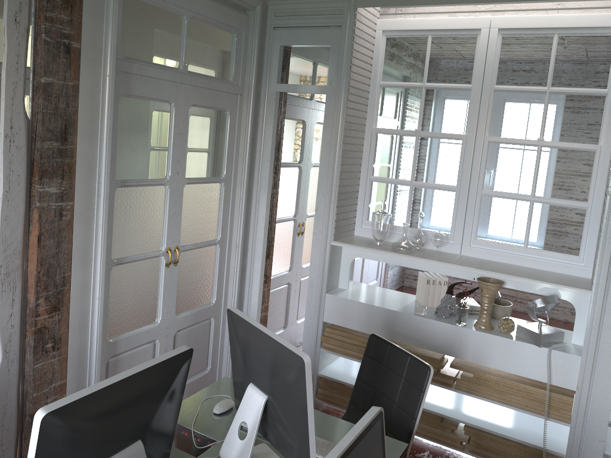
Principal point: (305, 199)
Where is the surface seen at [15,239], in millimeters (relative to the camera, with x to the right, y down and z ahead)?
(-1226, 169, 2235)

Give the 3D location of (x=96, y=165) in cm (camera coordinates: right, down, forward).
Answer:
(-99, -16, 249)

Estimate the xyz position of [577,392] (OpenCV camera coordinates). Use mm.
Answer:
(1415, 1001, 2744)

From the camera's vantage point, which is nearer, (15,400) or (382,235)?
(15,400)

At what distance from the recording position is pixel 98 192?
2513 millimetres

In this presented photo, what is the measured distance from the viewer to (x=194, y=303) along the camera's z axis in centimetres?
337

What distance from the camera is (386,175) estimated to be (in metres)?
3.56

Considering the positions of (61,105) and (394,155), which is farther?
(394,155)

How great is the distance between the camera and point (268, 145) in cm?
358

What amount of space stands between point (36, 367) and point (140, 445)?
124 centimetres

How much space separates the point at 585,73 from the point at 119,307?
2.87 meters

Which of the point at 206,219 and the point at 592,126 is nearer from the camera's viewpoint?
the point at 592,126

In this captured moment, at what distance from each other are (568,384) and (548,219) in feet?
2.99

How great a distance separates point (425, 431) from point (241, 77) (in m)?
2.47

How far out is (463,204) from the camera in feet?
10.8

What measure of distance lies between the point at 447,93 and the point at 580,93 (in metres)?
0.75

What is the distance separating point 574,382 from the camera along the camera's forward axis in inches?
108

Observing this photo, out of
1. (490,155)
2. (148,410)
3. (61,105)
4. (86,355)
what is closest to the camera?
(148,410)

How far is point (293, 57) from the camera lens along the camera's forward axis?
3.50m

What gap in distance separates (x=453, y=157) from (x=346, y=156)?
0.67 meters

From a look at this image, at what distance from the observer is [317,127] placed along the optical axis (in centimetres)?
450

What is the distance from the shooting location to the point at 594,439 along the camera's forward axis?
2.72 metres

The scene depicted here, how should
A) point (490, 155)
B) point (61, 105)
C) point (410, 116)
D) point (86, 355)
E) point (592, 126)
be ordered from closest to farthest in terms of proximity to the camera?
point (61, 105)
point (86, 355)
point (592, 126)
point (490, 155)
point (410, 116)
